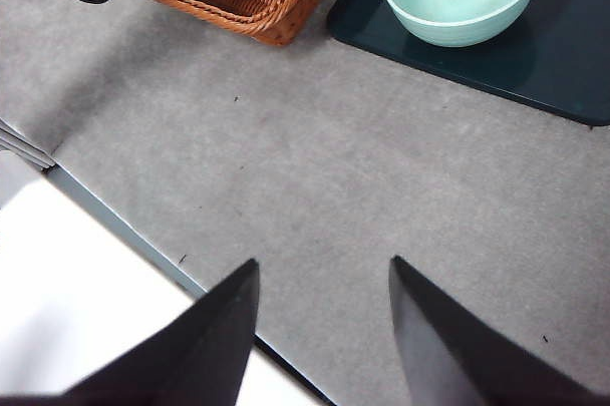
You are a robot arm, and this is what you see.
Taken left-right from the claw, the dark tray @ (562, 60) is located 7 inches right.
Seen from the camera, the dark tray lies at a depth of 14 inches.
